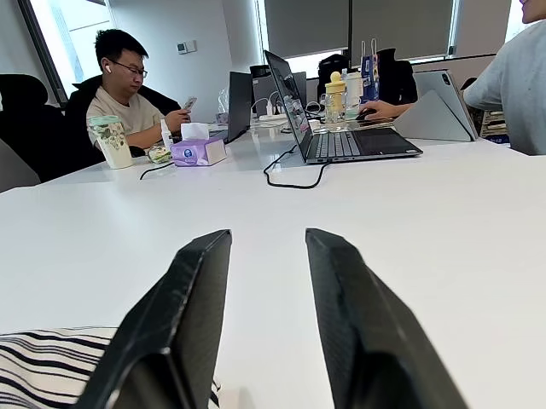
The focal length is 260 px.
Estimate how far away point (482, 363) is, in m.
0.17
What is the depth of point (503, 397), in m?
0.14
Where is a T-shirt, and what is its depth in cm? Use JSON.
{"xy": [510, 87], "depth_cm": 69.0}
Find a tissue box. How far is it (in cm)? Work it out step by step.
Position in the image: (200, 152)
Edges: (172, 155), (225, 149)
Span in pixels = √((225 − 172)² + (155 − 149)²) = 53 px
Real span ≈ 15.0 cm
Distance = focal length × real span / span in pixels = 260 × 15.0 / 53 = 73.6 cm
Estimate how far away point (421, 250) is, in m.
0.28
